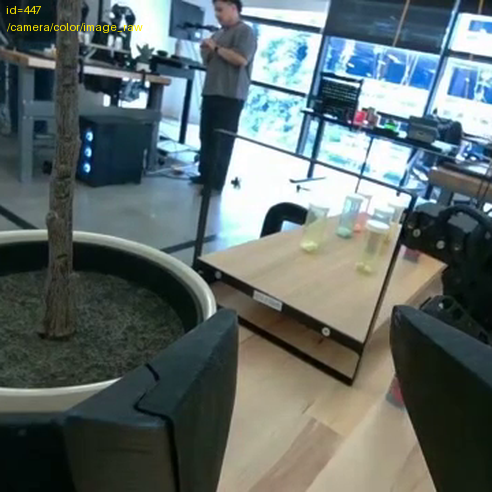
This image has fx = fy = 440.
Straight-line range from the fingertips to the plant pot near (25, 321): 0.141 metres.
